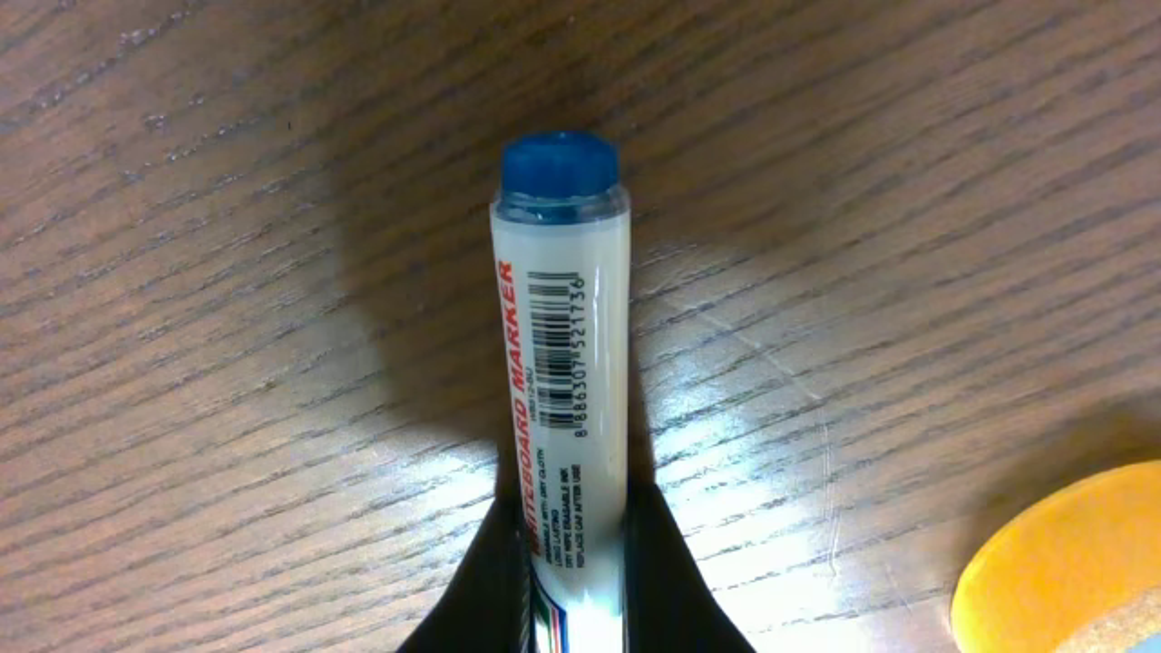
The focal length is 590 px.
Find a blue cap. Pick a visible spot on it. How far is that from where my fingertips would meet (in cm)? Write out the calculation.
Where the fingertips would meet: pixel (573, 540), depth ≈ 9.5 cm
Blue cap: pixel (557, 162), depth ≈ 6.6 cm
Forward = object depth - fingertip depth = 6.6 - 9.5 = -2.9 cm
Right of the fingertips ≈ -0.2 cm
Down from the fingertips ≈ -5.3 cm
Straight-line distance = sqrt(forward^2 + right^2 + down^2) = sqrt((-2.9)^2 + (-0.2)^2 + (-5.3)^2) = 6.0 cm
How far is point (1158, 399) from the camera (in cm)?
8.7
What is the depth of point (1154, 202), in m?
0.074
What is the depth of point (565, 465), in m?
0.079
